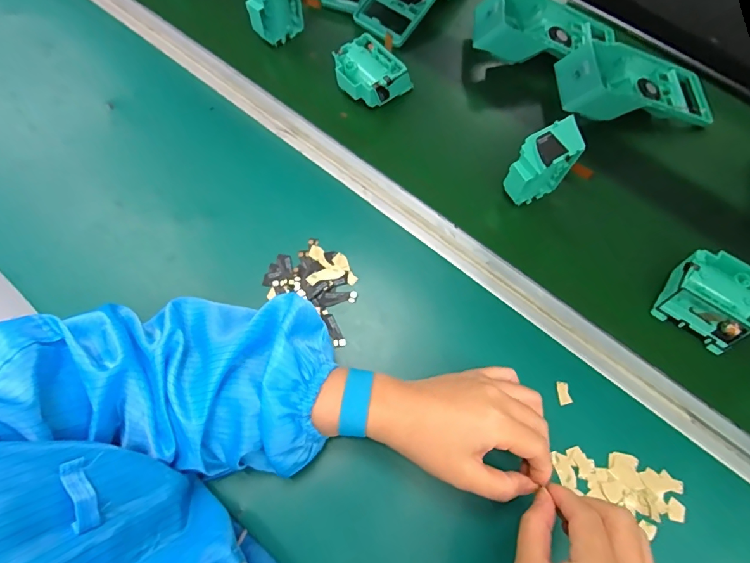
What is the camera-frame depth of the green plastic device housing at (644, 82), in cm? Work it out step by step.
Edges: (556, 78), (703, 87)
Actual size across the view ≈ 17.7 cm
Apparent size = √((703 - 556)² + (87 - 78)²) = 147 px
Focal length ≈ 420 px
Distance from the camera = focal length × actual size / apparent size = 420 × 17.7 / 147 = 50.6 cm
